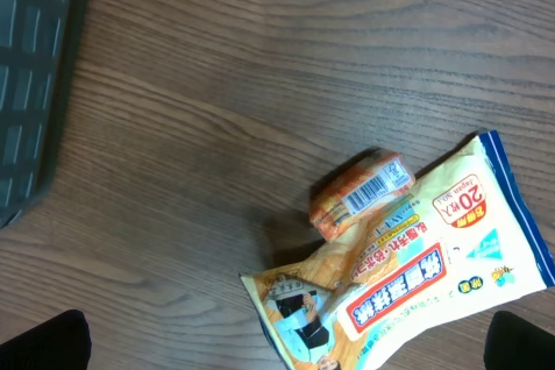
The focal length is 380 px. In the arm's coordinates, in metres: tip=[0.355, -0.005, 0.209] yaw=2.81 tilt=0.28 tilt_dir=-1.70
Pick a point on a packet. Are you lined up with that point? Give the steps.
Packet: at (443, 256)
Spot straight below the gripper: (295, 192)
Error right in the picture: about 0.113 m
Error up in the picture: about -0.042 m
Picture right, in the arm's axes = (cos(yaw), sin(yaw)) = (cos(2.81), sin(2.81)) = (-0.946, 0.326)
Picture up, in the arm's axes = (-sin(yaw), cos(yaw)) = (-0.326, -0.946)
Move = error right * picture right + error up * picture up = 0.113 * (-0.946, 0.326) + (-0.042) * (-0.326, -0.946) = (-0.093, 0.077) m
Goal = tip + move = (0.355, -0.005) + (-0.093, 0.077) = (0.262, 0.072) m
Length of the move = sqrt((-0.093)^2 + 0.077^2) = 0.121 m
Lined up (within 0.02 m)? 0.121 >= 0.02, so no
